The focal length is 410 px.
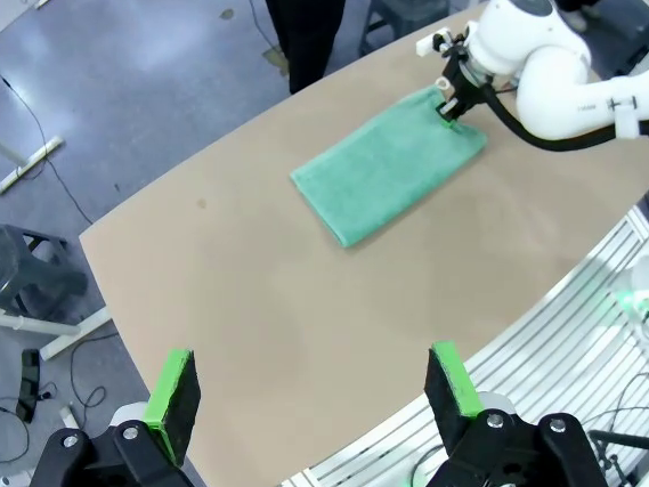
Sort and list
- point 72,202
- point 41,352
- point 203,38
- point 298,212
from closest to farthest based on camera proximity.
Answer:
point 298,212
point 41,352
point 72,202
point 203,38

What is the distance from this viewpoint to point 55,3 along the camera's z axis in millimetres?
2149

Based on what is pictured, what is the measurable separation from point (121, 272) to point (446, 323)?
59.5 cm

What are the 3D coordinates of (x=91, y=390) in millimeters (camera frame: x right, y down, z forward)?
(-998, 637, 1512)

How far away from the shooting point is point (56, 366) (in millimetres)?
1537

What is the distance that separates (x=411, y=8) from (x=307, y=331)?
1363 mm

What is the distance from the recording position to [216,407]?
646 mm

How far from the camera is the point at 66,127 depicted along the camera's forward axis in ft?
6.070

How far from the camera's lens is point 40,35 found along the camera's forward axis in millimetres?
2067

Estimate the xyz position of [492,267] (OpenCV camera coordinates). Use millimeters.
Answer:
(297, 42, 692)

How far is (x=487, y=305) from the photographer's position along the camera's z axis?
0.675m

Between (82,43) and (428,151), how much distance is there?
91.64 inches

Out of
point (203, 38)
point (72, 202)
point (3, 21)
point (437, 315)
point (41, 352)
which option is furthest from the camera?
point (3, 21)

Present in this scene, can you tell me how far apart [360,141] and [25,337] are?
5.918 feet

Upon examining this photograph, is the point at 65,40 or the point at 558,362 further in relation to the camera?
the point at 65,40

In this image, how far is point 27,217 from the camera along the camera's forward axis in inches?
67.72

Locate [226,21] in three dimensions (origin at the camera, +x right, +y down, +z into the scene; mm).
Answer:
(-525, -1208, 1984)

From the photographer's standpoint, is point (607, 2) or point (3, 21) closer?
point (607, 2)

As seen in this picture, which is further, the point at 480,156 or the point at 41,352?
the point at 41,352

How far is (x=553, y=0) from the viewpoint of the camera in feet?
6.342

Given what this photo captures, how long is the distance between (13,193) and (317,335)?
201.3cm

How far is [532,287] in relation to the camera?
679 millimetres

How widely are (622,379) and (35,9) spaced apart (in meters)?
3.742
